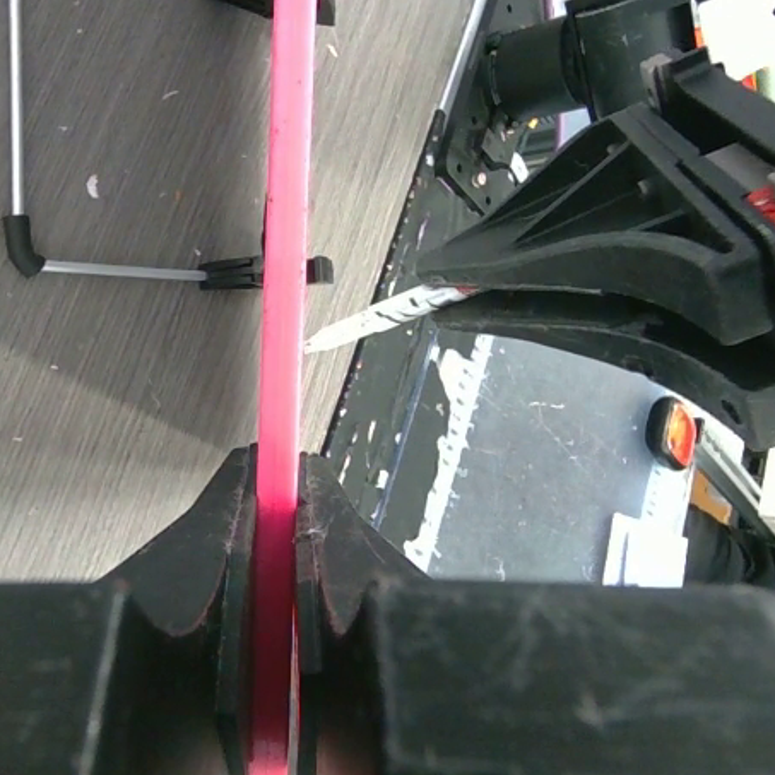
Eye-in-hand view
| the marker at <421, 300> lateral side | right |
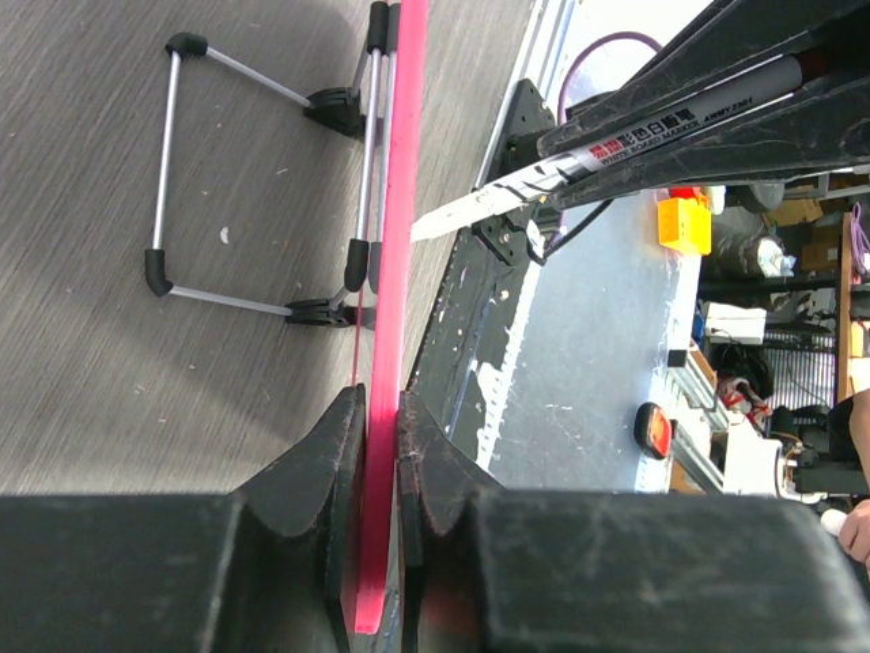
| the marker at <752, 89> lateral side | right |
